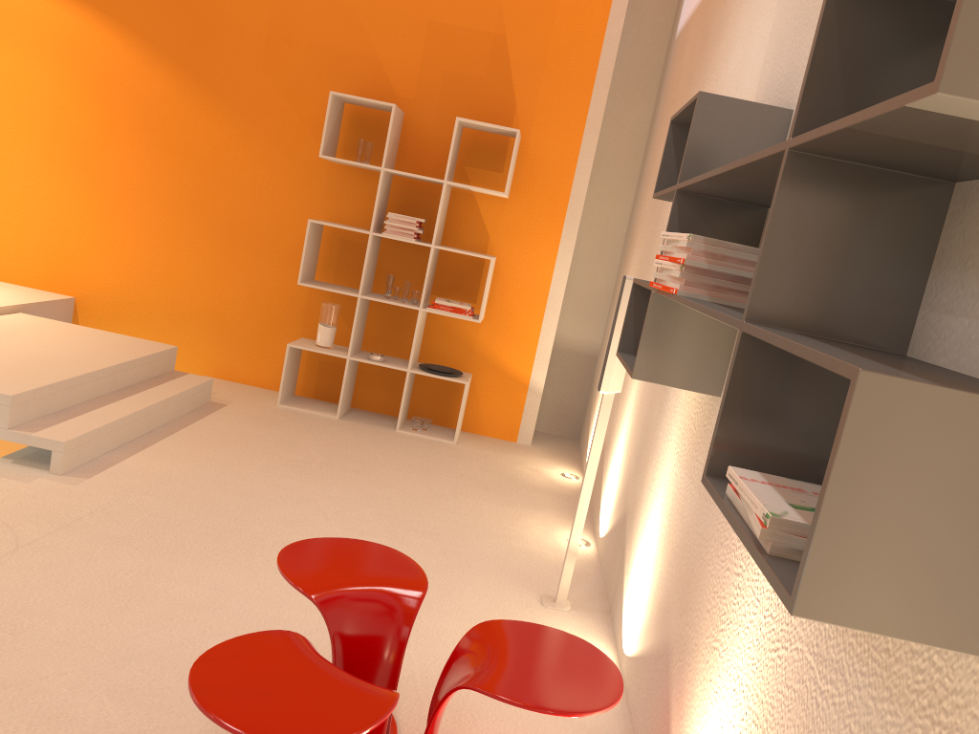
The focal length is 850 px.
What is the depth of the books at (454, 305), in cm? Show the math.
Edge pixels: (433, 302), (472, 309)
Physical span ≈ 25.7 cm
Span in the image = √((472 − 433)² + (309 − 302)²) = 40 px
Distance from the camera = focal length × physical span / span in the image = 850 × 25.7 / 40 = 546.1 cm
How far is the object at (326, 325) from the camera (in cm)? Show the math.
Edge pixels: (331, 303), (324, 347)
Physical span ≈ 29.3 cm
Span in the image = √((331 − 324)² + (347 − 303)²) = 45 px
Distance from the camera = focal length × physical span / span in the image = 850 × 29.3 / 45 = 553.4 cm
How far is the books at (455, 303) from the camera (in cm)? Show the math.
Edge pixels: (434, 300), (471, 307)
Physical span ≈ 24.1 cm
Span in the image = √((471 − 434)² + (307 − 300)²) = 38 px
Distance from the camera = focal length × physical span / span in the image = 850 × 24.1 / 38 = 539.1 cm
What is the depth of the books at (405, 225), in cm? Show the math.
Edge pixels: (384, 221), (422, 228)
Physical span ≈ 24.9 cm
Span in the image = √((422 − 384)² + (228 − 221)²) = 39 px
Distance from the camera = focal length × physical span / span in the image = 850 × 24.9 / 39 = 542.7 cm
